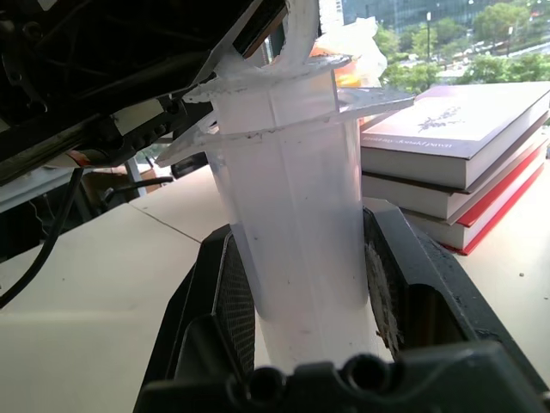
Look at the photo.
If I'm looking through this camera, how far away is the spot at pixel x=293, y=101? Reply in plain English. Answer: The depth of the spot at pixel x=293, y=101 is 70mm.
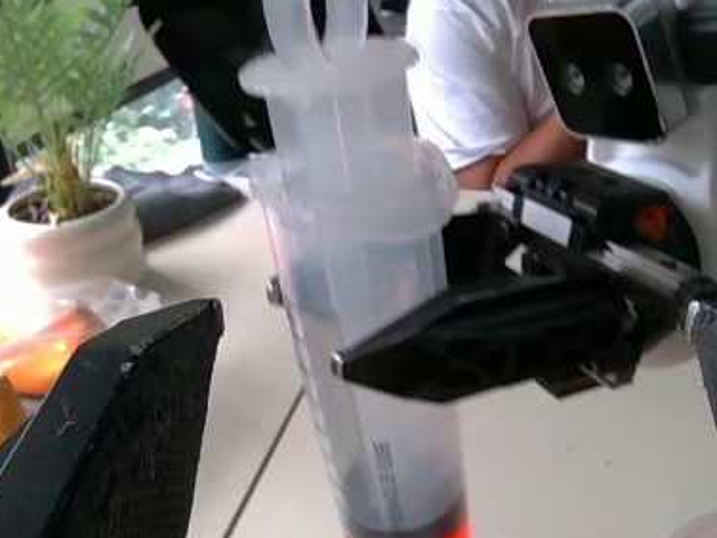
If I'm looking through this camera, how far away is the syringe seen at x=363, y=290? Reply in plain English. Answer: The depth of the syringe seen at x=363, y=290 is 172mm.
